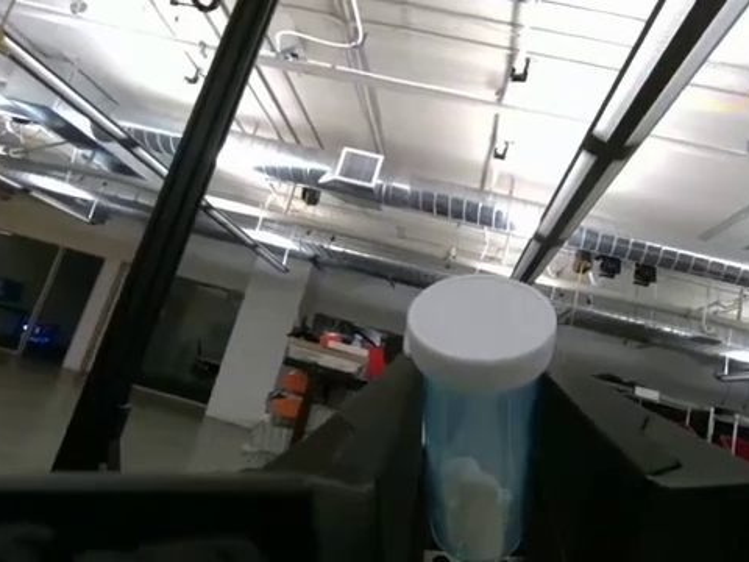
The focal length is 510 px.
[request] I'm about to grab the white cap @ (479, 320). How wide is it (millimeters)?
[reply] 23 mm, roughly.
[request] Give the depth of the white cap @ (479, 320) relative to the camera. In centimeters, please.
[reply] It's 8.3 cm away.
